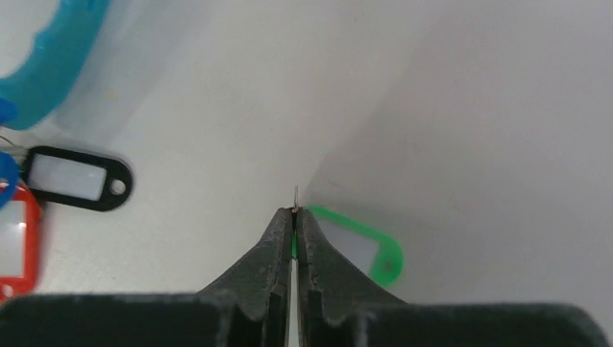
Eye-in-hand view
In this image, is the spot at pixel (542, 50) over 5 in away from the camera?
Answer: yes
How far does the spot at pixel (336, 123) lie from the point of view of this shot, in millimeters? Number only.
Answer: 173
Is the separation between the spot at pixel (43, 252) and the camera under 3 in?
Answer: no
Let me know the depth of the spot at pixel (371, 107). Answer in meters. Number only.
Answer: 0.175
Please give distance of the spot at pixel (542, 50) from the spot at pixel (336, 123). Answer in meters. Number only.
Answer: 0.097
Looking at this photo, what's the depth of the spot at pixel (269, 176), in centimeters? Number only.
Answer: 16.9
